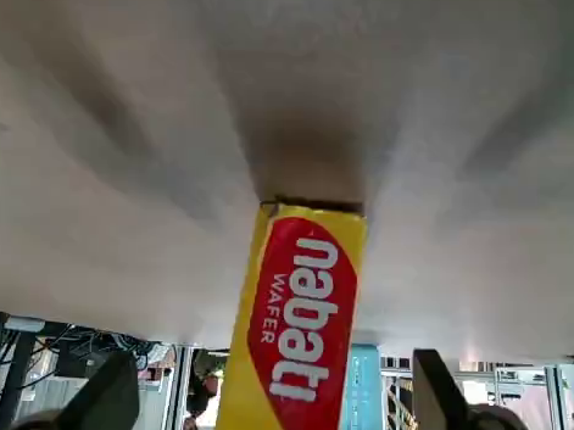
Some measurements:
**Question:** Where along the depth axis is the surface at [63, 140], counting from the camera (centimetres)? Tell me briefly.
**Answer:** It's 12.5 centimetres away.

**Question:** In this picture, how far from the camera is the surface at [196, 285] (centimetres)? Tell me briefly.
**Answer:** The surface at [196, 285] sits about 34.0 centimetres away.

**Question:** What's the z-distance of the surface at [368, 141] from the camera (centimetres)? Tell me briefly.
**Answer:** I'd estimate 11.2 centimetres.

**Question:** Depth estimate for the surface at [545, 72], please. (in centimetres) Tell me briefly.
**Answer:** About 8.1 centimetres from the camera.

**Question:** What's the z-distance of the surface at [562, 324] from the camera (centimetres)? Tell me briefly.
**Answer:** Somewhere near 41.3 centimetres.

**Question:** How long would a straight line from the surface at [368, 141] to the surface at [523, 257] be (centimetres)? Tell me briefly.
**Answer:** The distance is about 13.0 centimetres.

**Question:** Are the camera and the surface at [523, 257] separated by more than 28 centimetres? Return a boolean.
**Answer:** false

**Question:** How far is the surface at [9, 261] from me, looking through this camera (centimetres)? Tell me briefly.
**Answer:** I'd say 30.1 centimetres.

